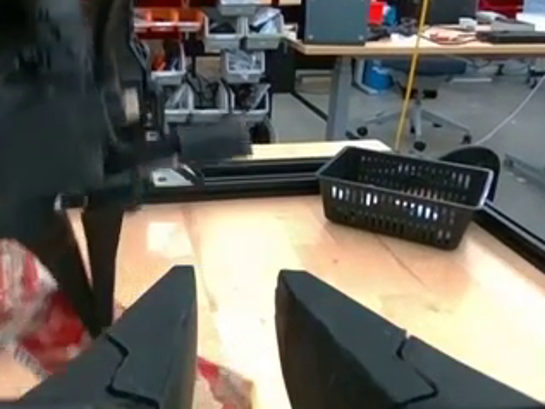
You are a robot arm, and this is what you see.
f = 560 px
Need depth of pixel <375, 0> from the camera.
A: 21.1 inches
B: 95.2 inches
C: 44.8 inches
B
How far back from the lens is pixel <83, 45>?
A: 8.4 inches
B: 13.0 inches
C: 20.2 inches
A
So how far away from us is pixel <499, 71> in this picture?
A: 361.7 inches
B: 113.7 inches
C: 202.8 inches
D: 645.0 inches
C
